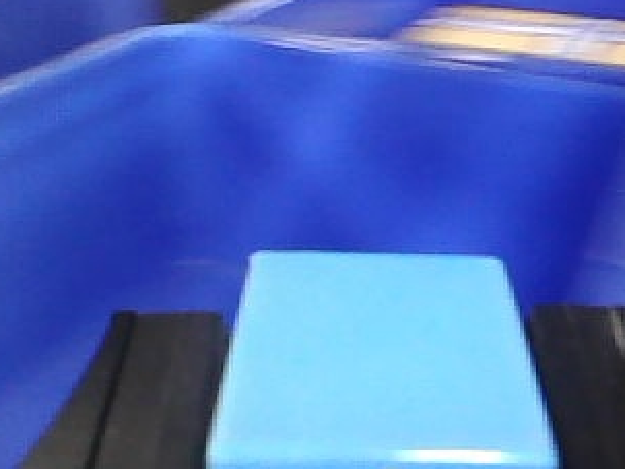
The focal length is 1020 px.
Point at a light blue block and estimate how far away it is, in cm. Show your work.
Position in the image: (384, 455)
Edges: (211, 444), (551, 444)
Apparent size = 551 - 211 = 340 px
True size ~ 3.0 cm
Depth = focal length * true size / apparent size = 1020 * 3.0 / 340 = 9.0 cm
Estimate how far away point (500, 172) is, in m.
0.570
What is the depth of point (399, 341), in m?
0.103
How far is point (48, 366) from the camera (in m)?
0.555
